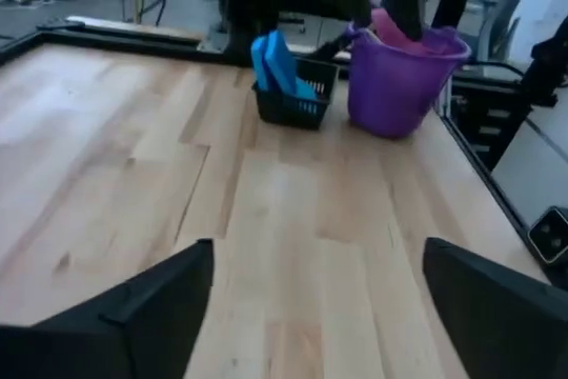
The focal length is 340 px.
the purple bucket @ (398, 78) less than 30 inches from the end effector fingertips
yes
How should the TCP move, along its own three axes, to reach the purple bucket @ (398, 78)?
12.5 centimetres right / 4.4 centimetres up / 35.8 centimetres forward
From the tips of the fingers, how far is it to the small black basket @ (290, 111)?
39.4 centimetres
